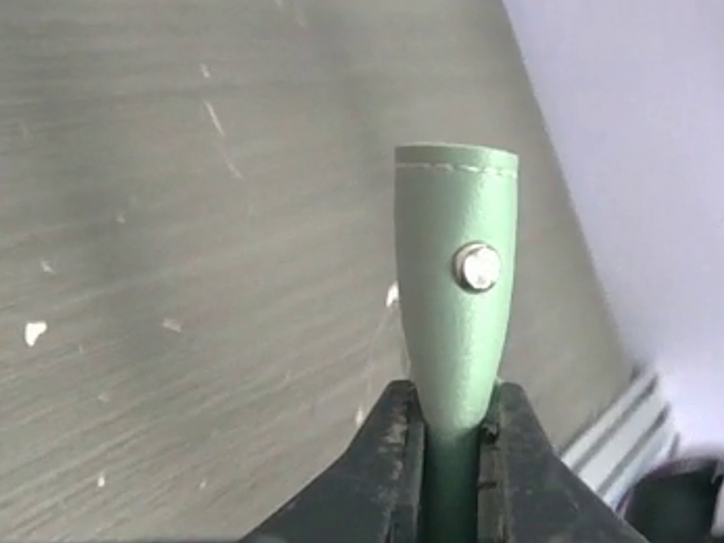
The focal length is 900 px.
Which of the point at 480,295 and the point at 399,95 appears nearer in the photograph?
the point at 480,295

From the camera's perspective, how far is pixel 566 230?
740mm

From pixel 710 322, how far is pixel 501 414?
686mm

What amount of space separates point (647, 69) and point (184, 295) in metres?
0.47

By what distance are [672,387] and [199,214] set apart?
0.51m

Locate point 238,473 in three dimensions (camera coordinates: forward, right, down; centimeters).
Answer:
(41.1, -5.4, 9.1)

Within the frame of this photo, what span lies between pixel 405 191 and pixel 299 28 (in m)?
0.44

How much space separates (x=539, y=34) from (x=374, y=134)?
10.84 inches

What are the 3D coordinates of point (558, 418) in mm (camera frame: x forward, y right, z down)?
(643, 144, 107)

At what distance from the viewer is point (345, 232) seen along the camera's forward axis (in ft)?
1.70

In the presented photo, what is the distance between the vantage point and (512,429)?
115 mm

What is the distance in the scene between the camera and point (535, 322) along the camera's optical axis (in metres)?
0.66

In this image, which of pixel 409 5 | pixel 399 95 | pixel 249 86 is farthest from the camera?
pixel 409 5

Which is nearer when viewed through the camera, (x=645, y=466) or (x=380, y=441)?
(x=380, y=441)

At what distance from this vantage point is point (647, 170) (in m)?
0.74

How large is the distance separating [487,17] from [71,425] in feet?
1.65

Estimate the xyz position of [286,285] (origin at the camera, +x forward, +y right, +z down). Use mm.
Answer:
(468, -37, 7)

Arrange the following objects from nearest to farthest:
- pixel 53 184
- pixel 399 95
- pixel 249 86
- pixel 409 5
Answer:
1. pixel 53 184
2. pixel 249 86
3. pixel 399 95
4. pixel 409 5

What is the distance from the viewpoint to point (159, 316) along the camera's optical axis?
0.40m

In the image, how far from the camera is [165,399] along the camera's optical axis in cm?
39.2

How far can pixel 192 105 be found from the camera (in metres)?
0.45

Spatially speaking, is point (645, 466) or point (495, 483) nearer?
point (495, 483)

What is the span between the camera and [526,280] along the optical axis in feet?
2.17
